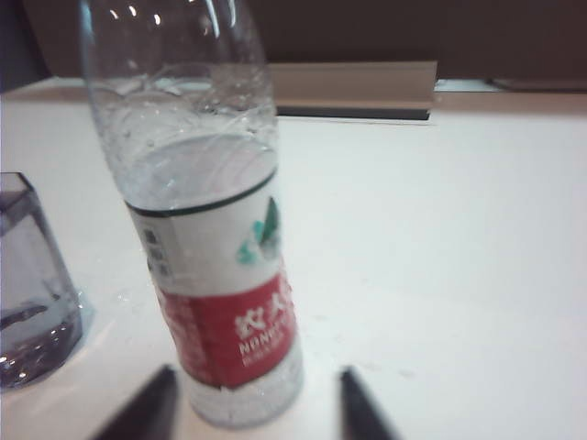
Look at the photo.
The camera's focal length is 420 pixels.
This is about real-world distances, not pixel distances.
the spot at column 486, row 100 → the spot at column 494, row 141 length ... 6.4 inches
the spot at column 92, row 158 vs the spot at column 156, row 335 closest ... the spot at column 156, row 335
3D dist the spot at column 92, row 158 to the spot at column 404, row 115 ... 16.6 inches
